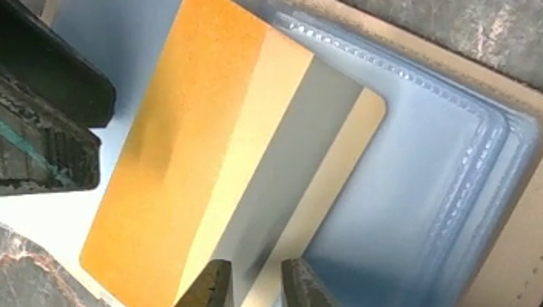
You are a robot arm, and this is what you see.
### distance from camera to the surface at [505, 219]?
approx. 13.0 cm

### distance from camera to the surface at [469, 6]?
approx. 13.5 cm

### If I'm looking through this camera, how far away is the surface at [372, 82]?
approx. 14.0 cm

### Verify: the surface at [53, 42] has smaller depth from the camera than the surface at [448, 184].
no

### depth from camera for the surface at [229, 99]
approx. 15.8 cm

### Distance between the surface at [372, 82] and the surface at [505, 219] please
approx. 3.8 cm

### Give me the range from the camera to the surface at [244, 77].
approx. 15.6 cm

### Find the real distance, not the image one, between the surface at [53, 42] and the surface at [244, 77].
approx. 5.1 cm

